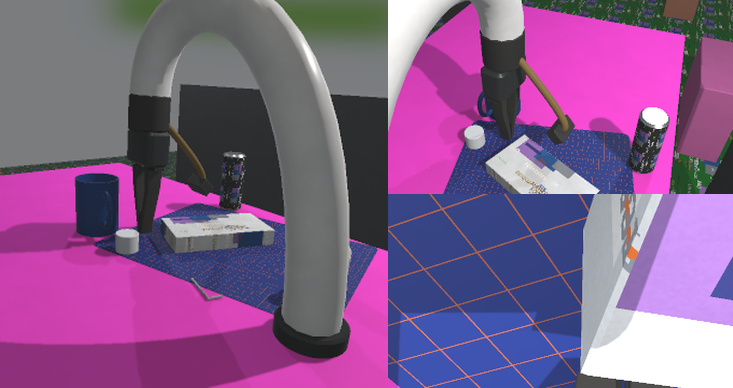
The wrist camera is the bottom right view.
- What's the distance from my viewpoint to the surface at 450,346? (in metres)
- Approximately 0.135 m.
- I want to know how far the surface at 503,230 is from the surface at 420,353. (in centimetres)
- Approximately 4.1 cm.
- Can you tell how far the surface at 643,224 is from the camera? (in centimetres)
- Approximately 6.7 cm.
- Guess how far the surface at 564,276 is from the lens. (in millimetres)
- Approximately 118 mm.
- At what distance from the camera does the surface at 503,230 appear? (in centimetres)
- Approximately 11.0 cm.
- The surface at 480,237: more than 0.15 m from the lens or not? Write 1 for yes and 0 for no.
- 0
